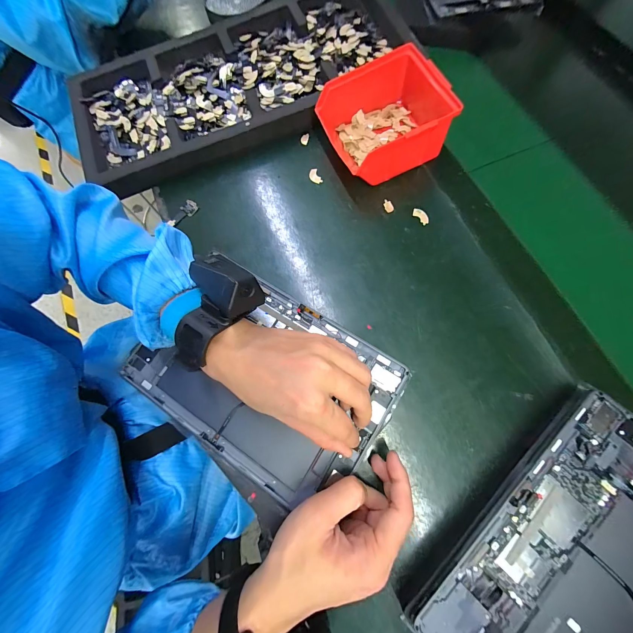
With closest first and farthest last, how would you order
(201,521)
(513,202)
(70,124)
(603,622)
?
(603,622), (513,202), (201,521), (70,124)

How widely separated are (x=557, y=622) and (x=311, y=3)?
76.7 cm

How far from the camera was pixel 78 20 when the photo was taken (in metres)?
0.394

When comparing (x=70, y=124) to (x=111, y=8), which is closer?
(x=111, y=8)

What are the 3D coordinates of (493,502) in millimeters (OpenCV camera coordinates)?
(154, 163, 235)

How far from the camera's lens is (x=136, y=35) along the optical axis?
45.4cm

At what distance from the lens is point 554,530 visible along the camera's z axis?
22.2 centimetres

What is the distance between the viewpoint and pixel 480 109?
0.372 metres

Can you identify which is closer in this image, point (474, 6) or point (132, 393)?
point (132, 393)

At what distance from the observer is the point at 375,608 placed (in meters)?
0.247

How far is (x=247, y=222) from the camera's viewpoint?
1.175 feet

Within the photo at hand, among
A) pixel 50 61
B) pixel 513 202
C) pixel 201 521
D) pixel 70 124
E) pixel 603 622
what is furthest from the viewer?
pixel 70 124

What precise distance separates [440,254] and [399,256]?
4.8cm

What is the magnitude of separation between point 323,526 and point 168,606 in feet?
0.566

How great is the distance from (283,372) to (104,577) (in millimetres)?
202

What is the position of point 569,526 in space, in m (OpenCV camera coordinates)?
(0.209, 0.173, 0.222)

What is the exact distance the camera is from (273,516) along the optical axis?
244 mm

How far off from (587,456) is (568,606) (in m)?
0.114

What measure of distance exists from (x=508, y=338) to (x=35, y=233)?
453mm

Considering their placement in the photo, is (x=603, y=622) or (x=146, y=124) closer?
(x=603, y=622)

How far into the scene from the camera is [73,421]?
9.55 inches

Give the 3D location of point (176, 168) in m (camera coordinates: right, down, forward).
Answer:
(-0.189, -0.199, 0.363)

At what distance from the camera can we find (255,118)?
0.354 metres
